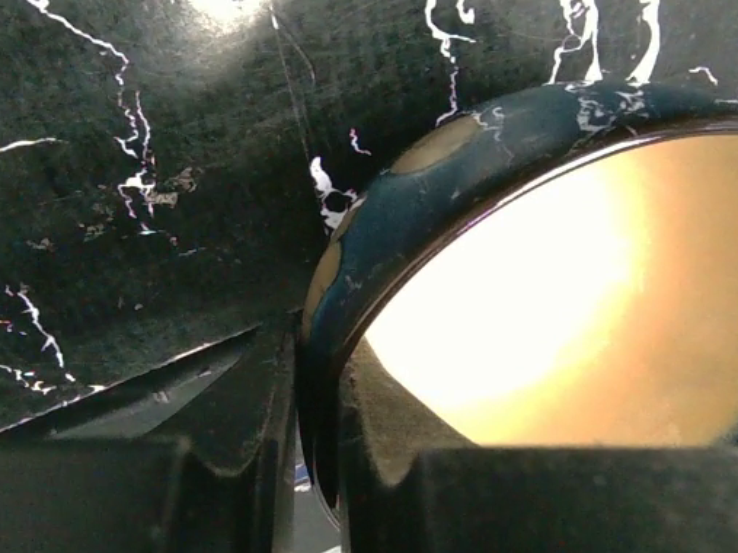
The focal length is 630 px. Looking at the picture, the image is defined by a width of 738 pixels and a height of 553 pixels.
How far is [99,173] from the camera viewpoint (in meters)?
0.14

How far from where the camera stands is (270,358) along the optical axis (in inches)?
4.45

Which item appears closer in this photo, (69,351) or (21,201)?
(21,201)

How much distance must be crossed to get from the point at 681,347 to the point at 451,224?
10.0cm

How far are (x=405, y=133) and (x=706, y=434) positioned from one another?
110 mm

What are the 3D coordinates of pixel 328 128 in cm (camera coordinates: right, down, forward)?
(-1.0, -3.6, 15.1)

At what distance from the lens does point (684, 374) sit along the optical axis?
0.17m

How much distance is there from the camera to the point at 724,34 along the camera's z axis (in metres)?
0.18

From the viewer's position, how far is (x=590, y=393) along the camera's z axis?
0.576 feet

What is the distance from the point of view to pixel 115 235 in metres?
0.14

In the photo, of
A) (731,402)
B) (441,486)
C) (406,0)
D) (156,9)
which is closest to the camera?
(441,486)

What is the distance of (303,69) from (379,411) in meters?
0.09

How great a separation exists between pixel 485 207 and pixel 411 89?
6.8 centimetres

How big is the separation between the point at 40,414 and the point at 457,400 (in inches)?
4.47

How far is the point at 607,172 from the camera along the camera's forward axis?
14.5 centimetres

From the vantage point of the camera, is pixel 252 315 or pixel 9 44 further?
pixel 252 315

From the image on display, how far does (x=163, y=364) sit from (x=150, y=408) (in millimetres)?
18

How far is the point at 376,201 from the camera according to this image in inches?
4.56

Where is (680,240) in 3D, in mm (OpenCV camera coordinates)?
(73, -9, 152)

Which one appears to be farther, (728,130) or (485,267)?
(485,267)

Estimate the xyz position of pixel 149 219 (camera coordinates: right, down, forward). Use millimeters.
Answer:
(-52, -14, 146)

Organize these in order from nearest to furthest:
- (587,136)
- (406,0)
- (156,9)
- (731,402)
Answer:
(587,136), (156,9), (406,0), (731,402)

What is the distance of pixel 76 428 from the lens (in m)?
0.17
